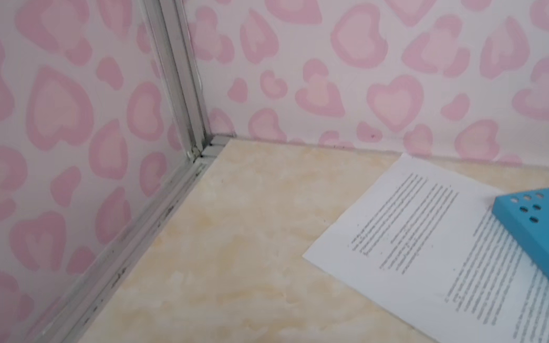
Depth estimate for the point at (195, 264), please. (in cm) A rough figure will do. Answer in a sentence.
The camera sees the point at (195, 264) at a depth of 35 cm.

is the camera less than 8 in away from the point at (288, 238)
Nope

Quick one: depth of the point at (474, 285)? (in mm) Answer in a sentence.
Measured from the camera, the point at (474, 285) is 284 mm away.

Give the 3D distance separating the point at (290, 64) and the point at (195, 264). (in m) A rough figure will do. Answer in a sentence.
The real-world distance between the point at (290, 64) and the point at (195, 264) is approximately 0.27 m.

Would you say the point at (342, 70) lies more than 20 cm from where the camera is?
Yep

